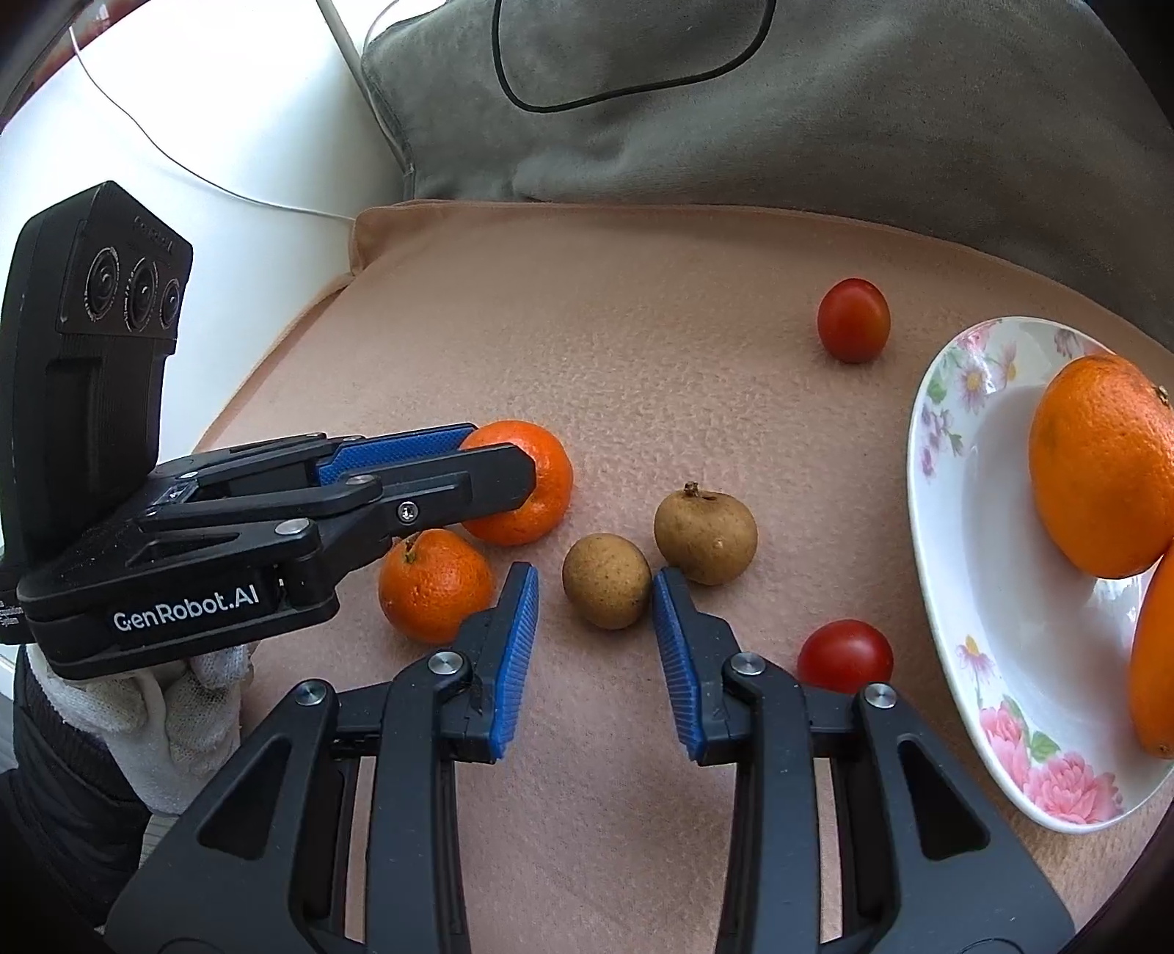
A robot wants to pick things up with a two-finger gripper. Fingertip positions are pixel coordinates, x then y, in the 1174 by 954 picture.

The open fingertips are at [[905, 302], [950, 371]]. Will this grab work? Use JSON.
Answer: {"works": false, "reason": "misses"}

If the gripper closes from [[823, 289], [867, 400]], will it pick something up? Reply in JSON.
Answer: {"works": true}

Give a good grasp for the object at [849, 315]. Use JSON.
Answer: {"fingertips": [[765, 344], [916, 323]]}

